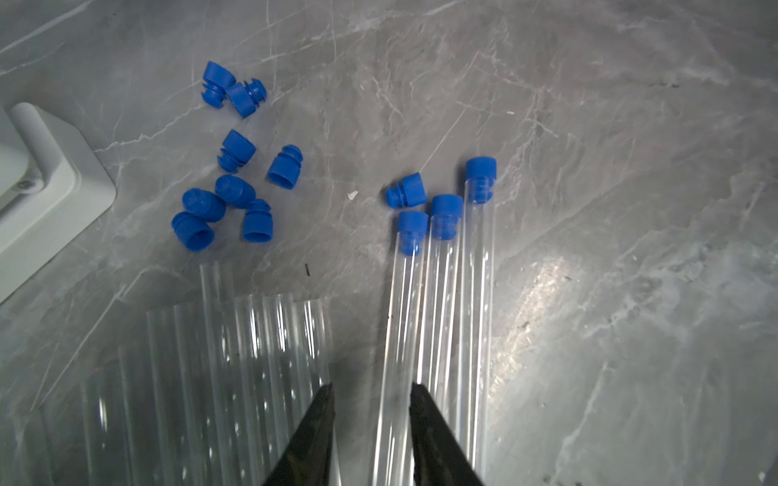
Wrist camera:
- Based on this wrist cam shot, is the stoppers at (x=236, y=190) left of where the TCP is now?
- Yes.
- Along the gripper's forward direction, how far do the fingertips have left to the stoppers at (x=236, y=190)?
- 0.082 meters from the fingertips.
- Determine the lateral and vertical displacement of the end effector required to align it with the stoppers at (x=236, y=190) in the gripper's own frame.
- Shift 0.077 meters left and 0.045 meters up.
